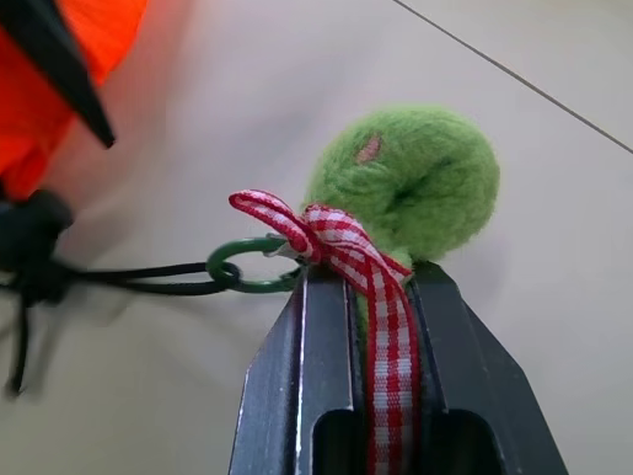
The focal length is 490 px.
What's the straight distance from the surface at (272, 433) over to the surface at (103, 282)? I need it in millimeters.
Roughly 81 millimeters.
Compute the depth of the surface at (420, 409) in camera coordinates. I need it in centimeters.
Roughly 6.1 centimeters.
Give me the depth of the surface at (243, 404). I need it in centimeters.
Roughly 6.1 centimeters.
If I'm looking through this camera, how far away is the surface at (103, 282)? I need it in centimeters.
Roughly 12.0 centimeters.
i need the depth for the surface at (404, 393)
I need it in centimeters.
Roughly 6.3 centimeters.
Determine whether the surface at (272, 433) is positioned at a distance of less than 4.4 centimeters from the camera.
No.
